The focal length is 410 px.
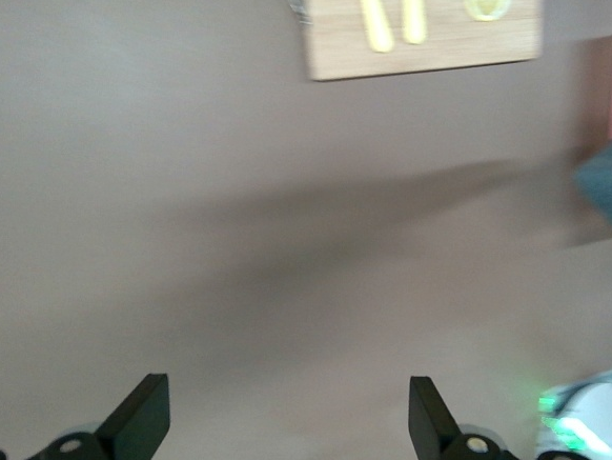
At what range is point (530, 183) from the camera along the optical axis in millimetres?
645

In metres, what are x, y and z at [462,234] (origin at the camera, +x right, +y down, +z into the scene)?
(0.248, 0.007, 0.639)

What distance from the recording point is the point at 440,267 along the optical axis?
64.6cm

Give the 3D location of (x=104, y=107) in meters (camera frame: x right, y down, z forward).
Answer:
(-0.235, -0.143, 0.480)

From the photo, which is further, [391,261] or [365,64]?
[391,261]

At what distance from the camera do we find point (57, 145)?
478 millimetres

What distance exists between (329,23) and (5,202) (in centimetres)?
44.1

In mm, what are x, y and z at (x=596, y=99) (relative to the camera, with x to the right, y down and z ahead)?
(466, -209, 635)

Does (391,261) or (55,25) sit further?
(391,261)

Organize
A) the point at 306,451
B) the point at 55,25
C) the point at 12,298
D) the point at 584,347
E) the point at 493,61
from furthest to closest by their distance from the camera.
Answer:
1. the point at 584,347
2. the point at 306,451
3. the point at 493,61
4. the point at 12,298
5. the point at 55,25

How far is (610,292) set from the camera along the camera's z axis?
75.8cm

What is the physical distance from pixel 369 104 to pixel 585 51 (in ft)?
1.183

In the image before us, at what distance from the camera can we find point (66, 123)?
474mm

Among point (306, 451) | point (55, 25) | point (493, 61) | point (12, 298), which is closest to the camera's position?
point (55, 25)

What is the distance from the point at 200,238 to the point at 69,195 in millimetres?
161

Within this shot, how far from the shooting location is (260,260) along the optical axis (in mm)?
575

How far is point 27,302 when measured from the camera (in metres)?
0.513

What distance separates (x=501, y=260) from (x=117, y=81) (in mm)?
621

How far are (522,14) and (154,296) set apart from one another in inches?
25.21

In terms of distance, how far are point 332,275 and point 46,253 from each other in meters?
0.374

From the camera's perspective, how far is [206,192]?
0.533m

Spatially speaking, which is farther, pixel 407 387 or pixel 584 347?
pixel 584 347

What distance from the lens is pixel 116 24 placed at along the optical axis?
0.461m
